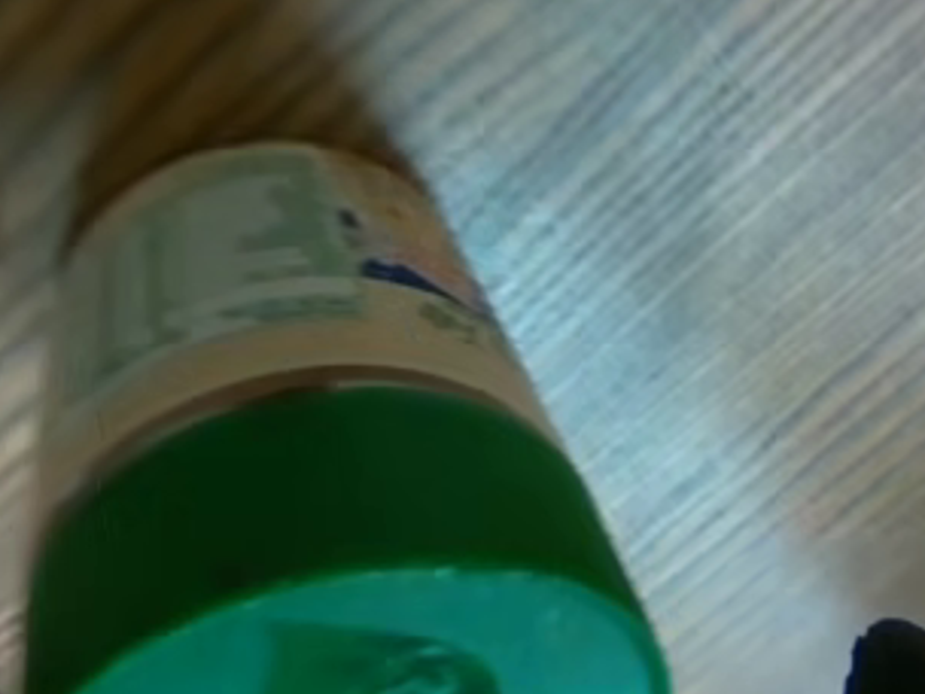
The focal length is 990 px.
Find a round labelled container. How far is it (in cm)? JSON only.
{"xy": [348, 658], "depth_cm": 8.6}
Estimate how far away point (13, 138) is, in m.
0.141
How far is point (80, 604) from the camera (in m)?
0.088
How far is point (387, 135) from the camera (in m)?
0.153
